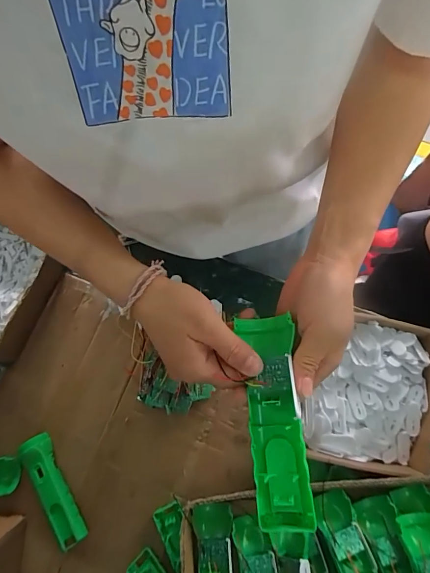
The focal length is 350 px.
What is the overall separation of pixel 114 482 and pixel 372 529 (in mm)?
365

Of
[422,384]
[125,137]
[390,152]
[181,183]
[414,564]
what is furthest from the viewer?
[422,384]

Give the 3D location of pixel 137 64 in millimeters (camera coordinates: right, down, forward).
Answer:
(-41, -118, 186)

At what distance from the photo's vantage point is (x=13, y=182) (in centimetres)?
30.8

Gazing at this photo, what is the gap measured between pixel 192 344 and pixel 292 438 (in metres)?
0.107

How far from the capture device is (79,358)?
0.580m

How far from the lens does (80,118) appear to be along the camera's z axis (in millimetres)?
197

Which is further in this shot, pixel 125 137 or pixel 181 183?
pixel 181 183

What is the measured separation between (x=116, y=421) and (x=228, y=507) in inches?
8.51

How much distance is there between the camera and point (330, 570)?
425 millimetres

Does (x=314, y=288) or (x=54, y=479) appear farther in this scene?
(x=54, y=479)

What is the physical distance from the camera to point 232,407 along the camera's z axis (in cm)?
55.9

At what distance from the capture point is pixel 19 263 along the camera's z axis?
1.959 feet

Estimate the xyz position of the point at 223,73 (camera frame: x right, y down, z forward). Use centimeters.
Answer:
(0.4, -10.9, 18.0)

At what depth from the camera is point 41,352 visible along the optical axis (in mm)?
585

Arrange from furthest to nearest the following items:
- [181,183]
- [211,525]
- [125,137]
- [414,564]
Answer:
[211,525]
[414,564]
[181,183]
[125,137]

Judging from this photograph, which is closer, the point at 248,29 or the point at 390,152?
the point at 248,29

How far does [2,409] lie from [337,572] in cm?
52.7

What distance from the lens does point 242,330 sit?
1.004 feet

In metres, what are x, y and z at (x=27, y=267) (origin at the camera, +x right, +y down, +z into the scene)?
(-0.314, -0.032, 0.590)

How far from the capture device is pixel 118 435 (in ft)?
1.826

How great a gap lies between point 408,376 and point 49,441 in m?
0.559

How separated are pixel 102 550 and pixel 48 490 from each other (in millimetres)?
117
